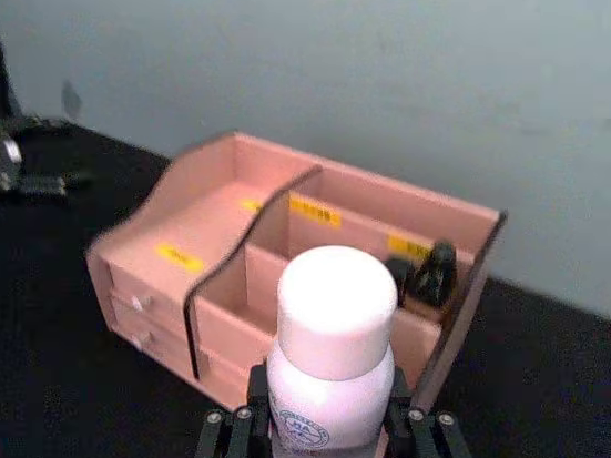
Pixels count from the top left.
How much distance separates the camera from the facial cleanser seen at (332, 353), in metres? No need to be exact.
0.11
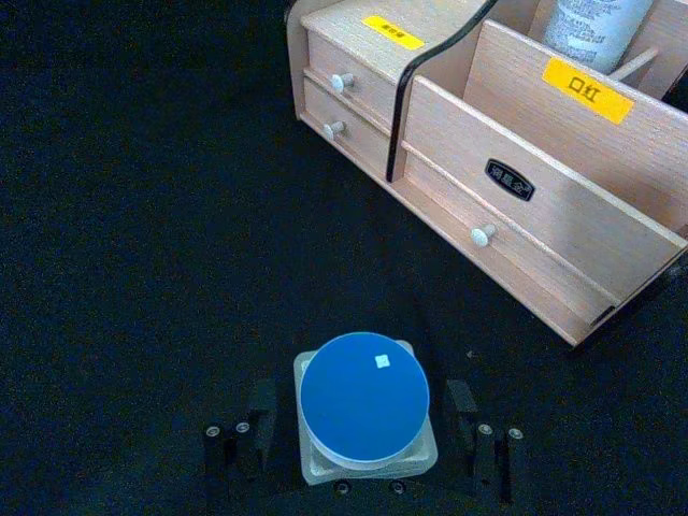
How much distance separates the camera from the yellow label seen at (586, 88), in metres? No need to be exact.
0.22
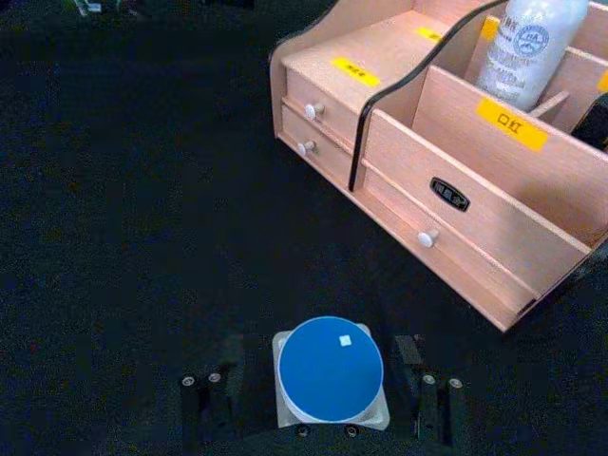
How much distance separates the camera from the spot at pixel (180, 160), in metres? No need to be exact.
0.36
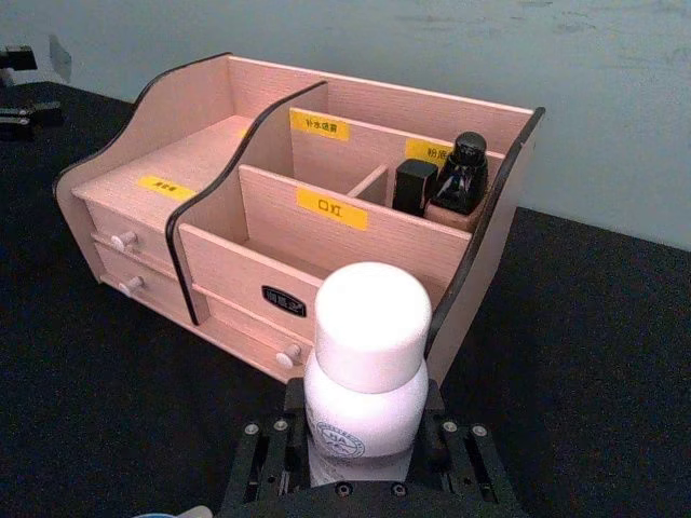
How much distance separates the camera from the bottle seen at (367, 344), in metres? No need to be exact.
0.11
